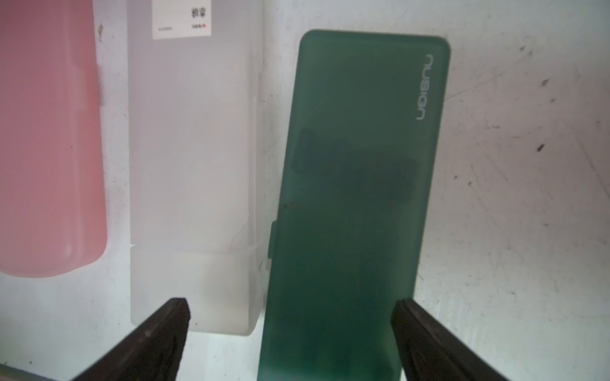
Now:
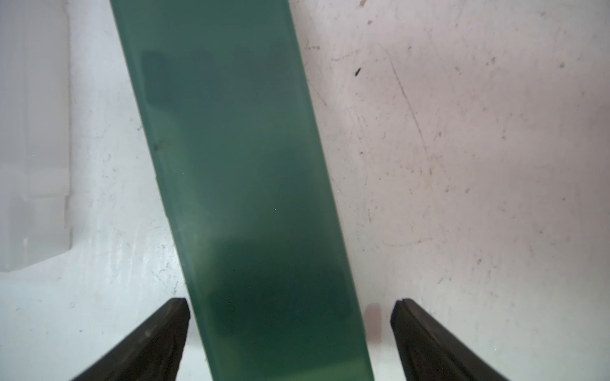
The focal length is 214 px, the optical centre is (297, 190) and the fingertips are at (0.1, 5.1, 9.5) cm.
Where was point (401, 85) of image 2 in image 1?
[589, 159]
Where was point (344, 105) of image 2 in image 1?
[526, 179]
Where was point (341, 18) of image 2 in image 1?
[521, 98]
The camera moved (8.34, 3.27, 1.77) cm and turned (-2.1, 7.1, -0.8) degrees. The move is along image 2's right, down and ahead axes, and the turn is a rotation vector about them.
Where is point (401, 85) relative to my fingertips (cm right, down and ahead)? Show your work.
Match in image 1: (589, 159)
Lens distortion: small
Without the rotation = (589, 159) rotated by (2.1, -7.1, 0.8) degrees = (525, 159)
Shift in x = 525 − 401 = 124 px
Pixels from centre = 525 − 297 = 228 px
Depth = (focal length × move right − pixels from centre × move ahead) ÷ shift = (214 × 8.34 − 228 × 1.77) ÷ 124 = (1784.76 − 403.56) ÷ 124 = 1381.2 ÷ 124 = 11.1 cm
Right of the camera ≈ 5.4 cm
Down from the camera ≈ -5.1 cm
From the fingertips = (right, down, depth) − fingertips = (5.4, -5.1, 11.1) − (0.1, 5.1, 9.5) = (5.3, -10.2, 1.6) cm
Between the fingers? no
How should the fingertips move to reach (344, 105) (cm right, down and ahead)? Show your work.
Match in image 1: (526, 179)
Lens distortion: small
Without the rotation = (526, 179) rotated by (2.1, -7.1, 0.8) degrees = (476, 175)
Shift in x = 476 − 344 = 132 px
Pixels from centre = 476 − 297 = 179 px
Depth = (focal length × move right − pixels from centre × move ahead) ÷ shift = (214 × 8.34 − 179 × 1.77) ÷ 132 = (1784.76 − 316.83) ÷ 132 = 1467.93 ÷ 132 = 11.1 cm
Right of the camera ≈ 2.4 cm
Down from the camera ≈ -4.1 cm
From the fingertips = (right, down, depth) − fingertips = (2.4, -4.1, 11.1) − (0.1, 5.1, 9.5) = (2.3, -9.2, 1.6) cm
Between the fingers? no
